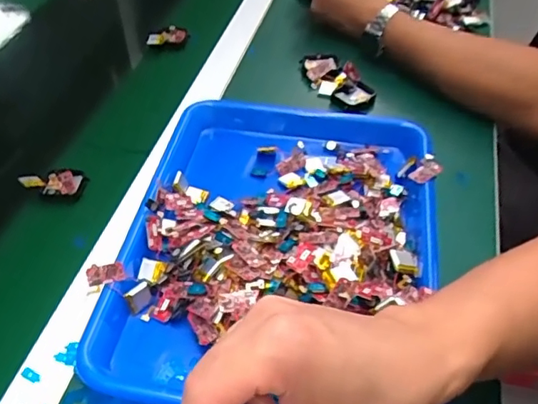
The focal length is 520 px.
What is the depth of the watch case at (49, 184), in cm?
52.3
